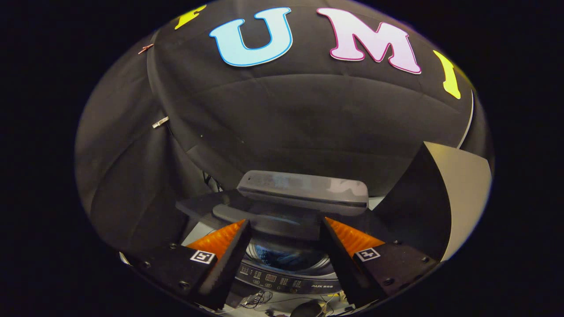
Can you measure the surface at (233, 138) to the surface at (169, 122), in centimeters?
44.7 cm

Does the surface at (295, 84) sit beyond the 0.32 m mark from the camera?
yes

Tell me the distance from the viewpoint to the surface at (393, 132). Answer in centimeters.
45.3 cm

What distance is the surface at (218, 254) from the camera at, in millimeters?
77 mm

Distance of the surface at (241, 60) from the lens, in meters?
0.372 m

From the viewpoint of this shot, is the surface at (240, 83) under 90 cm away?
yes

